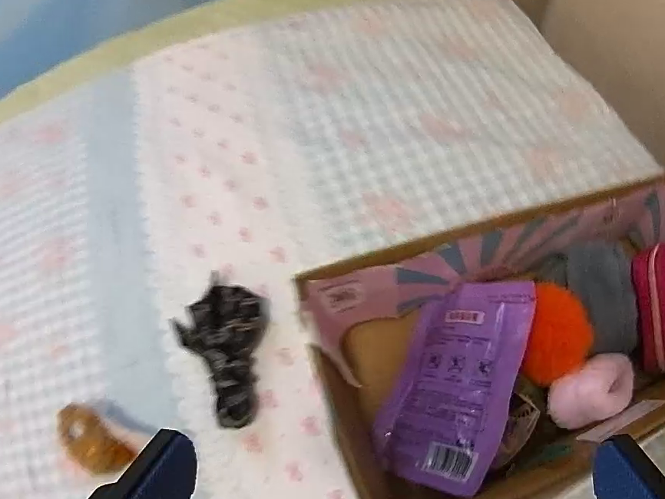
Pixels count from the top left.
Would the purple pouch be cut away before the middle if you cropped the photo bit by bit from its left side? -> no
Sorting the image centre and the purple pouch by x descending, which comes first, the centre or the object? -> the object
